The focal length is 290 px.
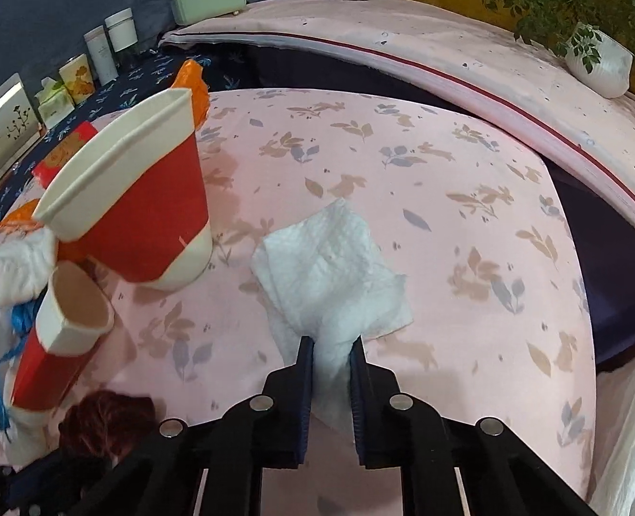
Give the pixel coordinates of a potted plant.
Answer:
(598, 63)

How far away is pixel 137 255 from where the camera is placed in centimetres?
12.1

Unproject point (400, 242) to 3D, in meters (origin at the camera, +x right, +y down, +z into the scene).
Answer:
(0.045, -0.009, 0.158)

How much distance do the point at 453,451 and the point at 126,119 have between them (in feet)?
0.58

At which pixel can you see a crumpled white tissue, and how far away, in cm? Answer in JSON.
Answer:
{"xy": [330, 264], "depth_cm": 12.9}

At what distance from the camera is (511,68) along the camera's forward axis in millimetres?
275

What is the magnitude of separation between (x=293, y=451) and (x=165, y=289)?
0.12 meters

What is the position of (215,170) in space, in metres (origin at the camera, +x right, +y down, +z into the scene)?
(-0.076, -0.066, 0.206)

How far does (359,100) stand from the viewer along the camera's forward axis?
259 millimetres

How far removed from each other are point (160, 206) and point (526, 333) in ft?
0.62

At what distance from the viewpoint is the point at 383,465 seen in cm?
6.1

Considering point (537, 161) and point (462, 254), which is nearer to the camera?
point (462, 254)

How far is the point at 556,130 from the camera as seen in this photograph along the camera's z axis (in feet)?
0.62

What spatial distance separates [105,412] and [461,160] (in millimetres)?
284

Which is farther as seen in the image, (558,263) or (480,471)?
(558,263)

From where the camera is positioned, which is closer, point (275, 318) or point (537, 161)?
point (275, 318)

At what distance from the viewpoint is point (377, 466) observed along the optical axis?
0.06m

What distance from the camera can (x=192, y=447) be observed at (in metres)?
0.06

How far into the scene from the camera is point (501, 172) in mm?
193
